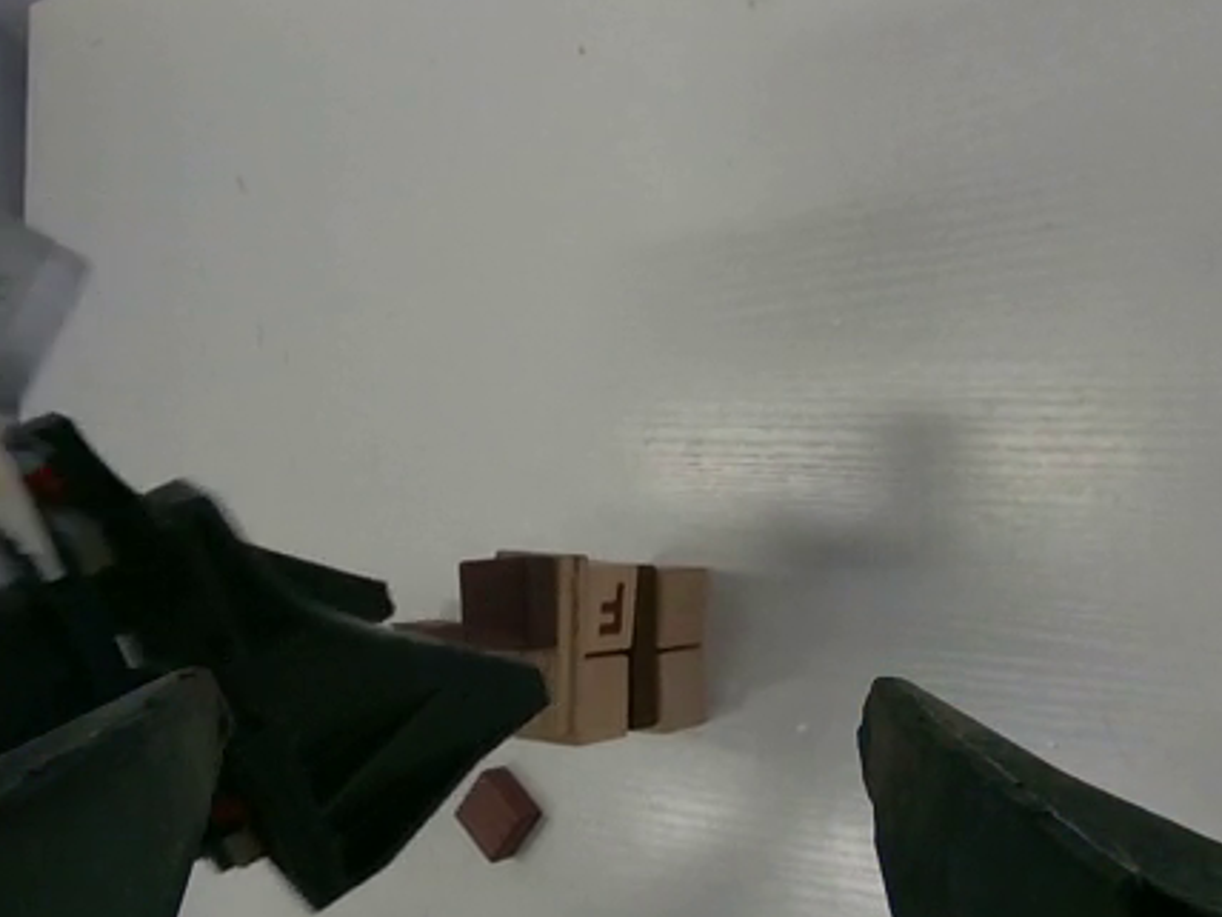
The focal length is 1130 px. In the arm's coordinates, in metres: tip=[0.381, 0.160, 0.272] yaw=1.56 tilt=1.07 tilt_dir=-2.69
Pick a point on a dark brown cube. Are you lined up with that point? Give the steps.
Dark brown cube: pixel (501, 809)
Going straight down, the gripper lands at: (1088, 637)
Offset right in the picture ≈ -0.237 m
Offset up in the picture ≈ -0.082 m
Picture right, in the arm's axes = (cos(yaw), sin(yaw)) = (cos(1.56), sin(1.56)) = (0.011, 1.000)
Picture up, in the arm's axes = (-sin(yaw), cos(yaw)) = (-1.000, 0.011)
Move = offset right × picture right + offset up × picture up = -0.237 × (0.011, 1.000) + (-0.082) × (-1.000, 0.011) = (0.079, -0.238) m
Target = tip + move = (0.381, 0.160) + (0.079, -0.238) = (0.460, -0.078) m
Length of the move = √(0.079² + (-0.238)²) = 0.251 m
Lined up (within 0.02 m)? 0.251 ≥ 0.02, so no
